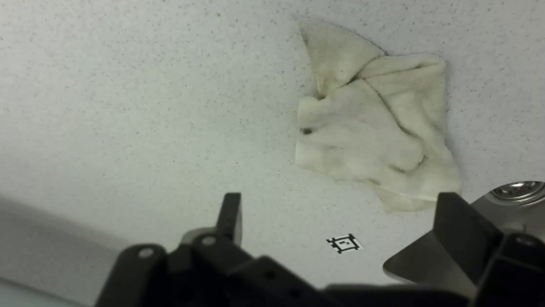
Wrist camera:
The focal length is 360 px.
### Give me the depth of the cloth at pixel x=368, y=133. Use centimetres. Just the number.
37.9

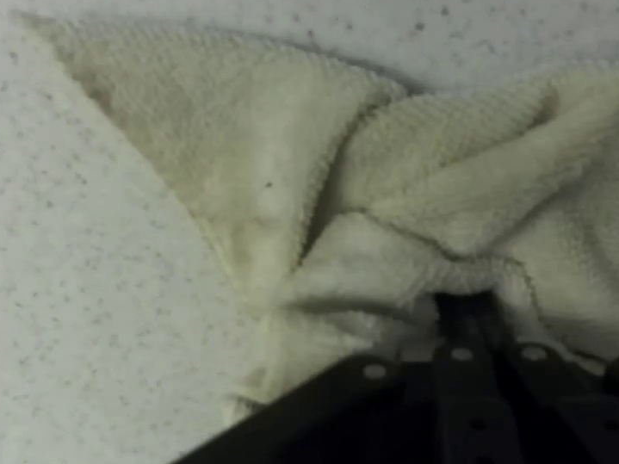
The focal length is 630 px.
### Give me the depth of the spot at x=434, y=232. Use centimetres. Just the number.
14.7

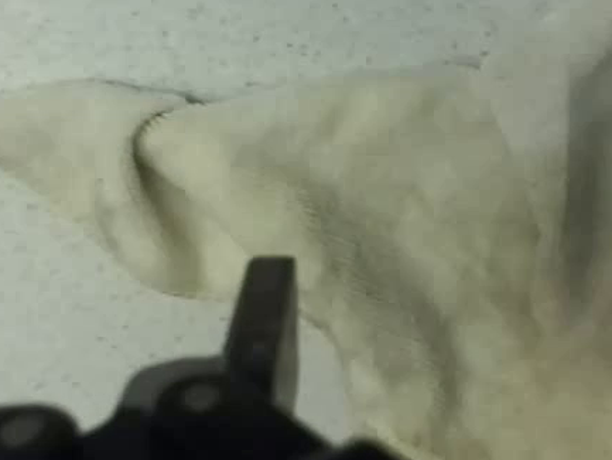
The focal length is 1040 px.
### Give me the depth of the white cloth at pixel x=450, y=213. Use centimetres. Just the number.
34.9

